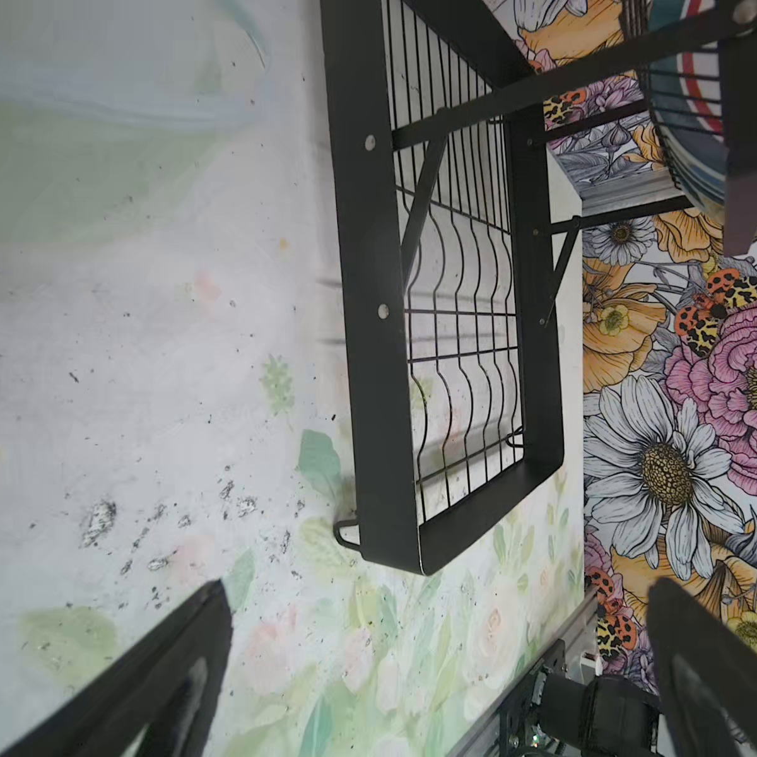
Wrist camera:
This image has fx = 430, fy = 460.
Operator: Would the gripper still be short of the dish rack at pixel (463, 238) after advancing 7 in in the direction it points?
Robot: Yes.
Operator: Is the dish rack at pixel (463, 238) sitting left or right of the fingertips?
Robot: The dish rack at pixel (463, 238)? right.
